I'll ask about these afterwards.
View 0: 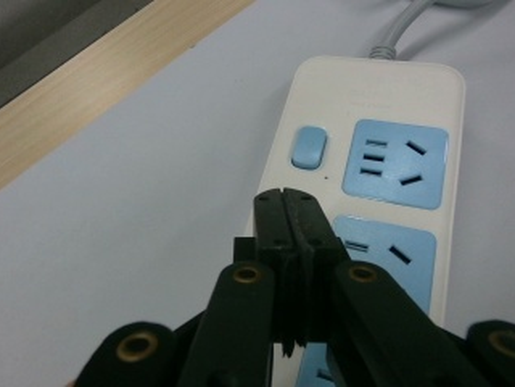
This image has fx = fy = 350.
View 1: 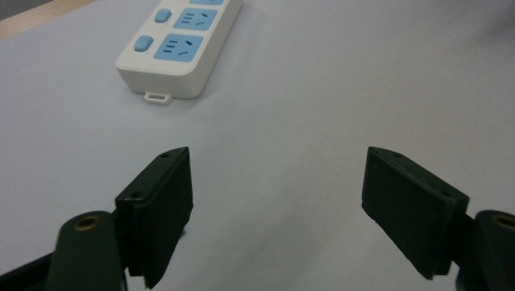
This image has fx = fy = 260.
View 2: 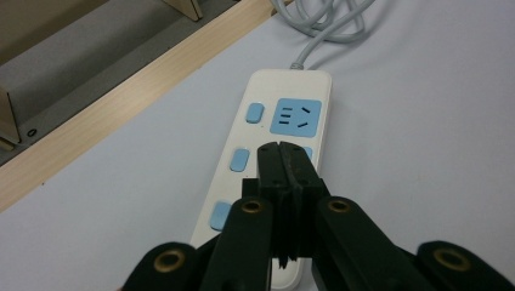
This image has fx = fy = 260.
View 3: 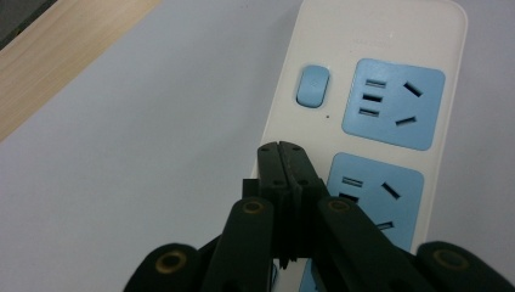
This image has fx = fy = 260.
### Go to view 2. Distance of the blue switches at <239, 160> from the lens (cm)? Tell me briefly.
Around 19.2 centimeters.

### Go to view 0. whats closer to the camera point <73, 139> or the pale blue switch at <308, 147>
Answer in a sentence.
The nearer one is the pale blue switch at <308, 147>.

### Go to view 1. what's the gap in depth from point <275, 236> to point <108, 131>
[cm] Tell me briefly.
5.1 centimeters more distance.

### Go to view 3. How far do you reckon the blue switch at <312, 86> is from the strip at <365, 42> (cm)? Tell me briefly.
3.0 centimeters or so.

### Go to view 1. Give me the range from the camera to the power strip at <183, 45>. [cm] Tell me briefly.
Approximately 22.4 centimeters.

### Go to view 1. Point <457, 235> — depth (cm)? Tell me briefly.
6.8 centimeters, roughly.

